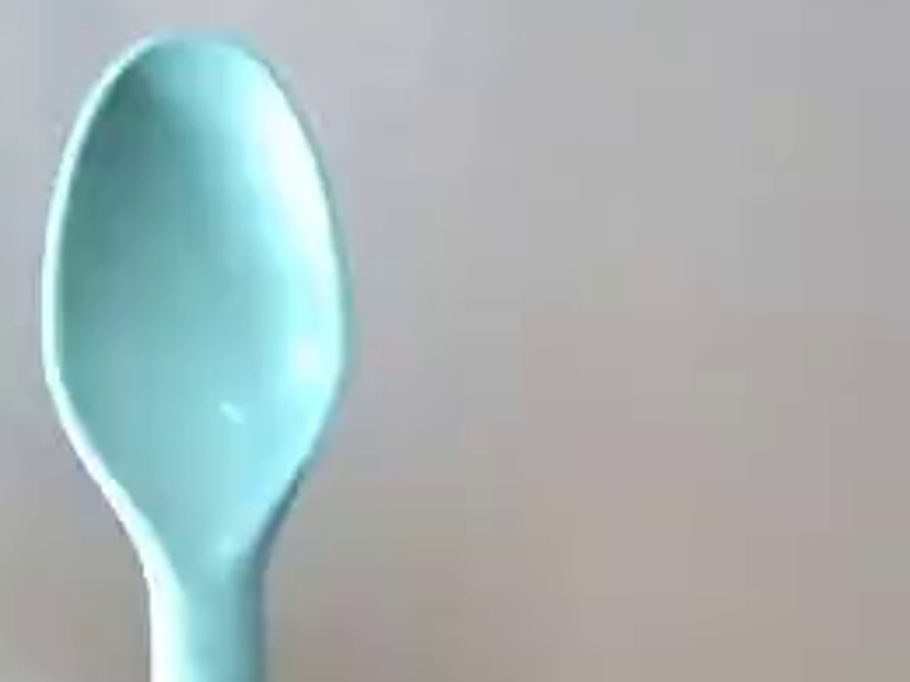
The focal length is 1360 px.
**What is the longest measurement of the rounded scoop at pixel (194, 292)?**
6 centimetres

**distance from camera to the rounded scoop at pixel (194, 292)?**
15 centimetres

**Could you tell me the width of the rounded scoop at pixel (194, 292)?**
3 centimetres

